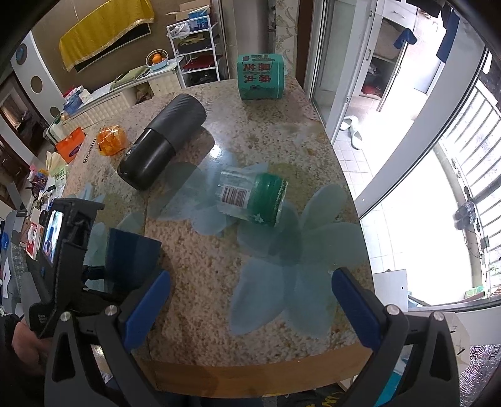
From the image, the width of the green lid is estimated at 1.4 inches.
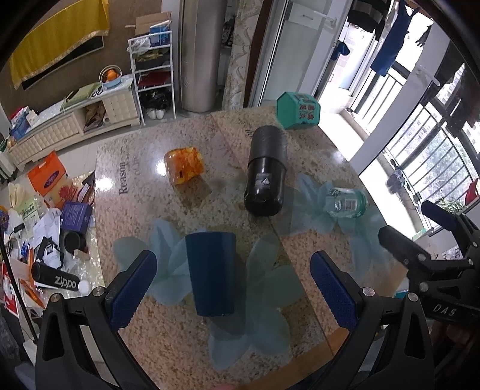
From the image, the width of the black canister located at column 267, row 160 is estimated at 2.7 inches.
